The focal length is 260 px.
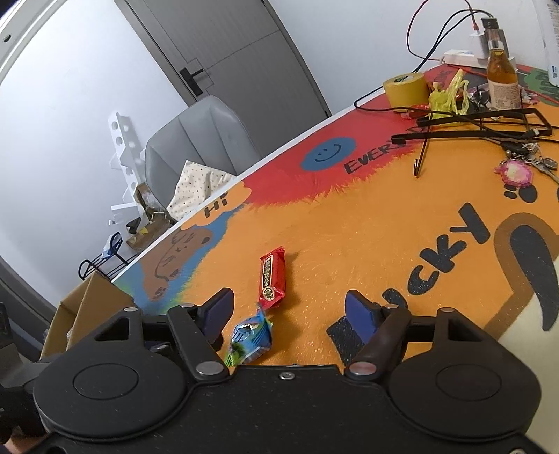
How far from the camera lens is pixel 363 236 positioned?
25.0 centimetres

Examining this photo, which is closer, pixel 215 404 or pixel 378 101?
pixel 215 404

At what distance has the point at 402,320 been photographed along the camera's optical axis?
3.29 inches

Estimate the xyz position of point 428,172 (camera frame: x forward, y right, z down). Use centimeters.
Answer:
(26.3, 16.2, -6.6)

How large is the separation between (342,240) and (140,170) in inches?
72.33

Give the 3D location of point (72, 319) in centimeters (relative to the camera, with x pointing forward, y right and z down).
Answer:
(32.6, -37.7, 15.6)

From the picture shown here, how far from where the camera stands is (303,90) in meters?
1.78

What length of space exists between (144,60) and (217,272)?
181.9 cm

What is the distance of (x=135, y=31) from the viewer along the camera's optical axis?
1172mm

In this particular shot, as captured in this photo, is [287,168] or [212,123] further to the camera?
[212,123]

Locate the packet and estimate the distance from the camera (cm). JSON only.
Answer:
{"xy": [252, 337], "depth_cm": 19.9}

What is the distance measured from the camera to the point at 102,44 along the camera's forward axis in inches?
44.39

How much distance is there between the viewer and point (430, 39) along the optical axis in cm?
57.2

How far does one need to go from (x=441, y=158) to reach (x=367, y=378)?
0.970 feet

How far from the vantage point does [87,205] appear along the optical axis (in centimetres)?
168.8

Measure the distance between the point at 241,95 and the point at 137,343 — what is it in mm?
1926

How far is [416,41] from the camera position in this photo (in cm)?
63.4

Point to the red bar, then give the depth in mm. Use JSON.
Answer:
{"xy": [273, 278], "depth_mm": 244}

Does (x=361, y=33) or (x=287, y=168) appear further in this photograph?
(x=361, y=33)
